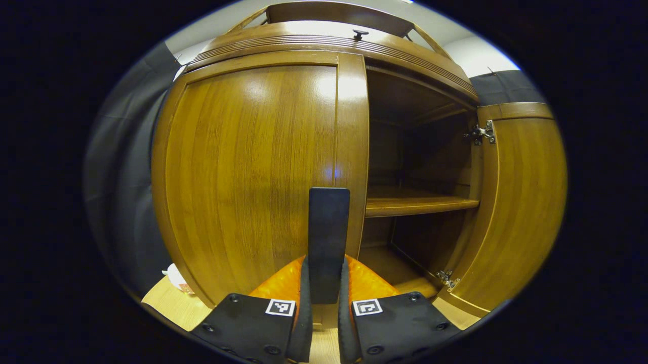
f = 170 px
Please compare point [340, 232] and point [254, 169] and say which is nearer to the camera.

point [340, 232]

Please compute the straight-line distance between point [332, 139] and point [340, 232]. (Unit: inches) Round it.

4 inches

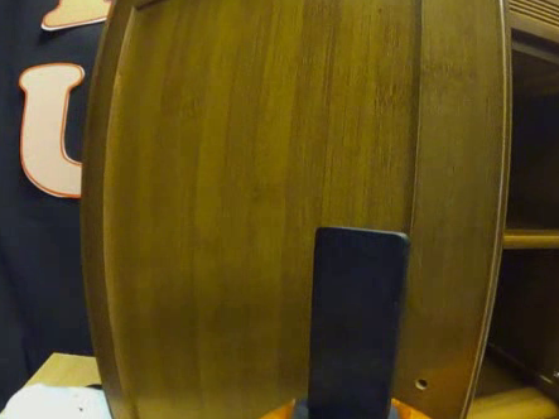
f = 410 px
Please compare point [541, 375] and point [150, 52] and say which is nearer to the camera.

point [150, 52]

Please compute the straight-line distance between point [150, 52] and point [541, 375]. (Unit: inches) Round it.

26 inches

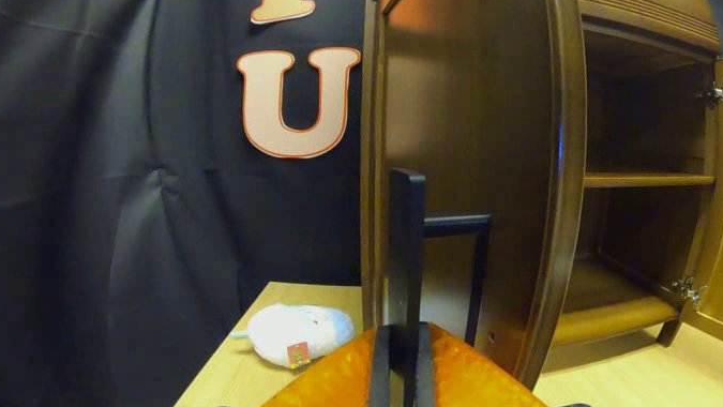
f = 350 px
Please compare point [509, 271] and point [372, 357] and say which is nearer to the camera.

point [372, 357]

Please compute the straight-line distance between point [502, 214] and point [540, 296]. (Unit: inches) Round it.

2 inches

